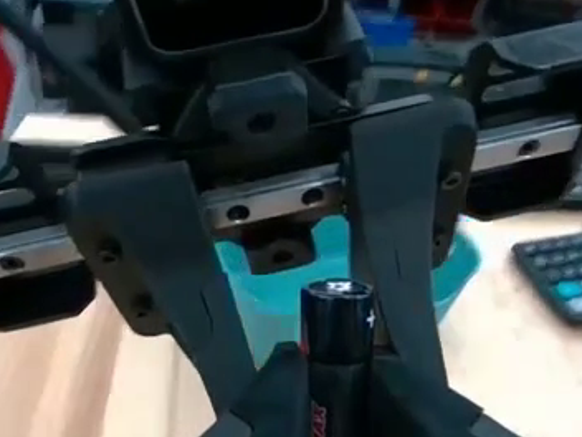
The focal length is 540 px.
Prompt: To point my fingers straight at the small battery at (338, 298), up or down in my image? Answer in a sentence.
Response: For the jaws to point directly at the small battery at (338, 298), the camera frame direction is up.

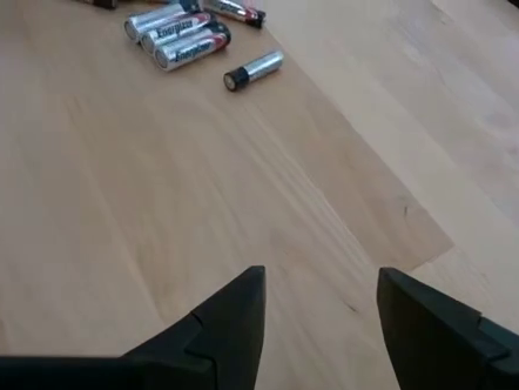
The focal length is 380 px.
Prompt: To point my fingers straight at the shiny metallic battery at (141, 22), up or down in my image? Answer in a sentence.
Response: For the jaws to point directly at the shiny metallic battery at (141, 22), the camera frame direction is up.

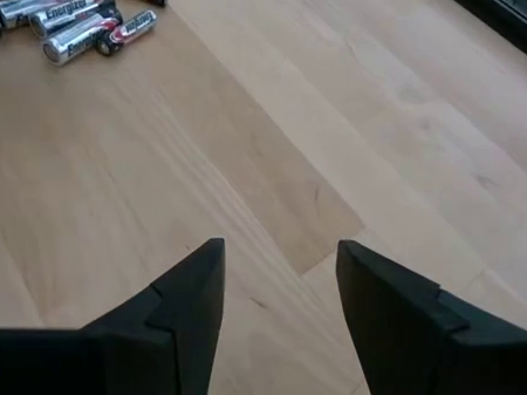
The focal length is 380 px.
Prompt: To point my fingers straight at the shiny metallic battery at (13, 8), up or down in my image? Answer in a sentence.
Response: For the jaws to point directly at the shiny metallic battery at (13, 8), the camera frame direction is up.

